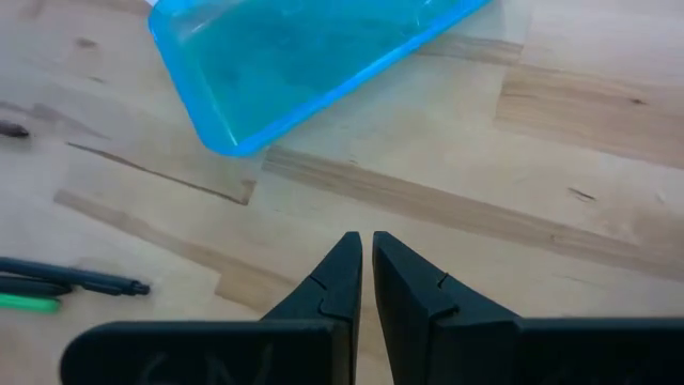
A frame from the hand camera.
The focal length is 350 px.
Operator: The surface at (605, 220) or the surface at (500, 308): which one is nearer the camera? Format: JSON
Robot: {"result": "surface at (500, 308)"}
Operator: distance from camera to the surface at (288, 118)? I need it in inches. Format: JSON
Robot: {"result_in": 8.5}
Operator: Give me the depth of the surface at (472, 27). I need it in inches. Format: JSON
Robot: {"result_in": 8.6}
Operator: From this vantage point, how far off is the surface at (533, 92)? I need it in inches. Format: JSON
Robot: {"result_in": 7.9}
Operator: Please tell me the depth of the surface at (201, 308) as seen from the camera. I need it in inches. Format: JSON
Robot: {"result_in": 8.4}
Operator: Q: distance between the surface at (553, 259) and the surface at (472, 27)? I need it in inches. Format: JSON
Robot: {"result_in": 5.8}
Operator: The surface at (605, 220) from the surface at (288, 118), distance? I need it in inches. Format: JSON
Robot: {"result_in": 7.2}
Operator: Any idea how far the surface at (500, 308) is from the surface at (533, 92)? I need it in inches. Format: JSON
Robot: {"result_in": 7.1}
